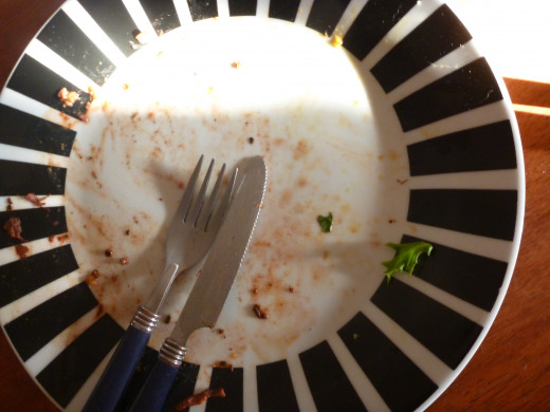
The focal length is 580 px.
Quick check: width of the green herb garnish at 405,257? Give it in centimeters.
1.7 centimetres.
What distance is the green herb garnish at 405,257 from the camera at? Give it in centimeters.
30.0 centimetres.
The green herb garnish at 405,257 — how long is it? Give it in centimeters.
2.7 centimetres.
